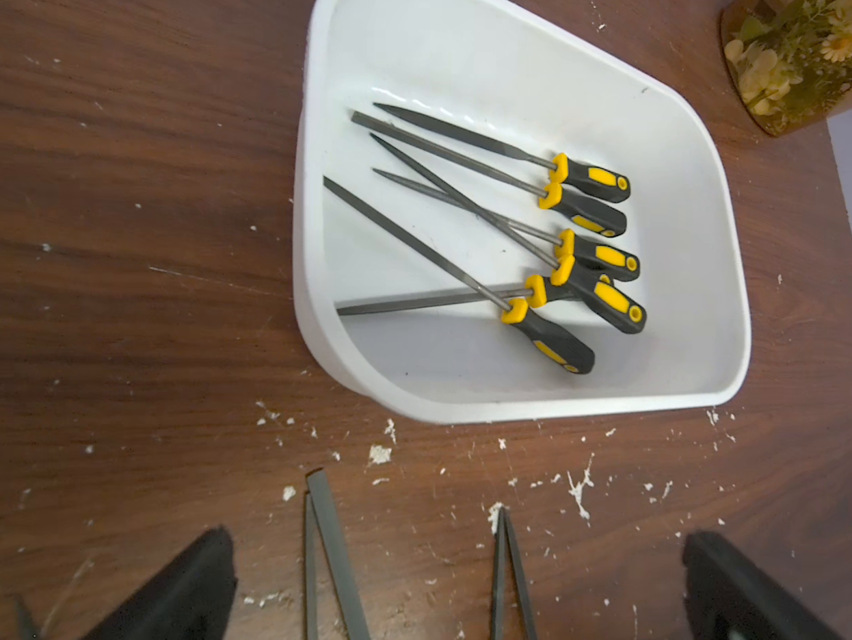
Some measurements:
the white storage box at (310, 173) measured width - 16.2 cm.
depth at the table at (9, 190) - 15.0 cm.
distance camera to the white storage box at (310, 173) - 13.5 cm.
